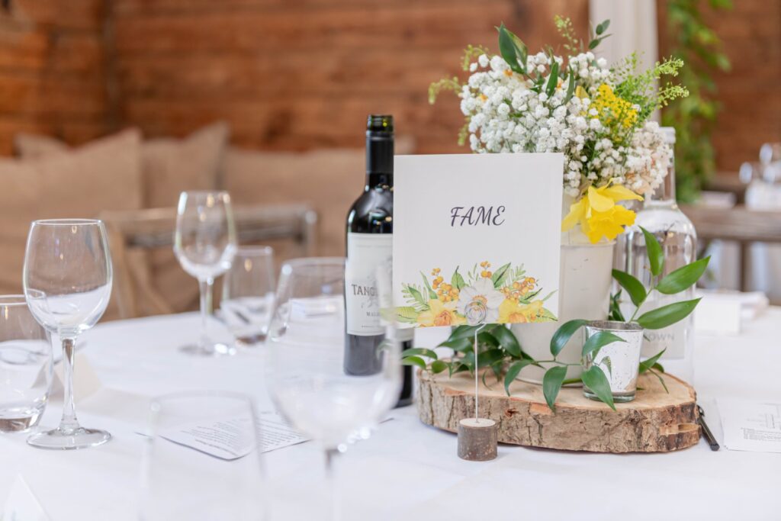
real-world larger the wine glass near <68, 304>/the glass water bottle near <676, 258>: The glass water bottle
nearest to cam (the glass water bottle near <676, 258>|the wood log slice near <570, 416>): The wood log slice
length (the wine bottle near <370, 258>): 0.26 m
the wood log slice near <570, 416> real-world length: 0.28 m
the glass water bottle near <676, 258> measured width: 0.08 m
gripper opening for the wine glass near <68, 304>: 0.08 m
